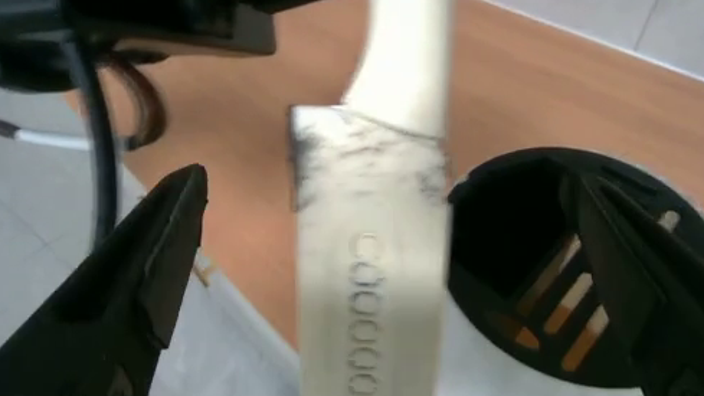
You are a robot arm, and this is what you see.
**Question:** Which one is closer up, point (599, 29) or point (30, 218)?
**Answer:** point (599, 29)

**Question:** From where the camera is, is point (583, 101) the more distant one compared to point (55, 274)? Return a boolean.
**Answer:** false

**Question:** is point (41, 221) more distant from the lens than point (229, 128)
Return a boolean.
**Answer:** true

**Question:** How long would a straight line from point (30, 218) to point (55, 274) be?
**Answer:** 0.149 meters

